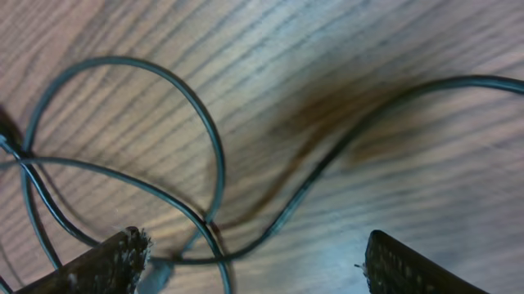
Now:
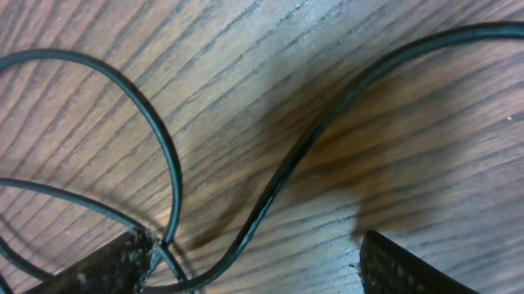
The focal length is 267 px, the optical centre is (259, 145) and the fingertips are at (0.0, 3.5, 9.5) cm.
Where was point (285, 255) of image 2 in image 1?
[306, 240]
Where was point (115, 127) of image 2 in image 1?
[172, 125]
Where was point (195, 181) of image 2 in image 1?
[236, 175]
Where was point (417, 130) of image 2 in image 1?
[423, 147]
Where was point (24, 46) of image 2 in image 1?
[102, 53]
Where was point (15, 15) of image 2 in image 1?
[98, 27]
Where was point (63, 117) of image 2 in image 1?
[127, 112]
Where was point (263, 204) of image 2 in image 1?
[292, 197]
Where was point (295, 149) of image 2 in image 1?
[323, 156]
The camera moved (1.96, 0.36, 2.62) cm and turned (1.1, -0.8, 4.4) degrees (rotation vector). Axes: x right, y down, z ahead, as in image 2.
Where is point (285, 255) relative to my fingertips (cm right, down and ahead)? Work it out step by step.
In image 1: (306, 240)
Lens distortion: small
Corrected for the turn = (306, 240) rotated by (-1.1, 0.8, -4.4) degrees = (318, 242)
Parallax in x = 318 - 285 = 33 px
Pixels from centre = 318 - 259 = 59 px
Depth = (focal length × move right - pixels from centre × move ahead) / parallax = (267 × 1.96 - 59 × 2.62) / 33 = (523.32 - 154.58) / 33 = 368.74 / 33 = 11.2 cm
Right of the camera = (x - centre x) × depth / focal length = (285 - 259) × 11.2 / 267 = 1.1 cm
Down from the camera = (y - centre y) × depth / focal length = (255 - 145) × 11.2 / 267 = 4.6 cm
From the fingertips = (right, down, depth) - fingertips = (1.1, 4.6, 11.2) - (0.0, 3.5, 9.5) = (1.1, 1.1, 1.7) cm
Is that point where the fingertips would close? maybe
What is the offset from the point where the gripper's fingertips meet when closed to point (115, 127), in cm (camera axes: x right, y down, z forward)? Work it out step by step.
In image 1: (172, 125)
Lens distortion: small
Corrected for the turn = (172, 125) rotated by (-1.1, 0.8, -4.4) degrees = (175, 137)
Parallax in x = 175 - 115 = 60 px
Pixels from centre = 175 - 259 = -84 px
Depth = (focal length × move right - pixels from centre × move ahead) / parallax = (267 × 1.96 - (-84) × 2.62) / 60 = (523.32 - (-220.08)) / 60 = 743.4 / 60 = 12.4 cm
Right of the camera = (x - centre x) × depth / focal length = (115 - 259) × 12.4 / 267 = -6.7 cm
Down from the camera = (y - centre y) × depth / focal length = (127 - 145) × 12.4 / 267 = -0.8 cm
From the fingertips = (right, down, depth) - fingertips = (-6.7, -0.8, 12.4) - (0.0, 3.5, 9.5) = (-6.7, -4.3, 2.9) cm
Is that point where the fingertips would close? no
